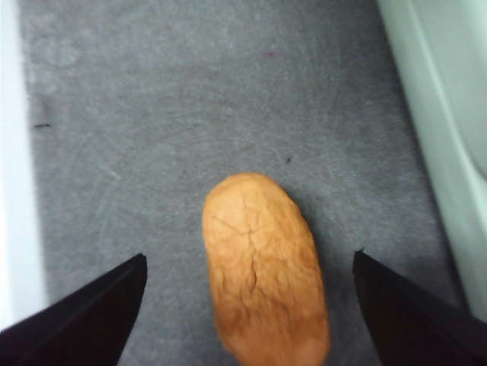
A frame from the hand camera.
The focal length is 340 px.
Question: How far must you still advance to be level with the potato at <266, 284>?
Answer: 11 millimetres

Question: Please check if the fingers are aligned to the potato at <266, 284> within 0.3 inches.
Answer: no

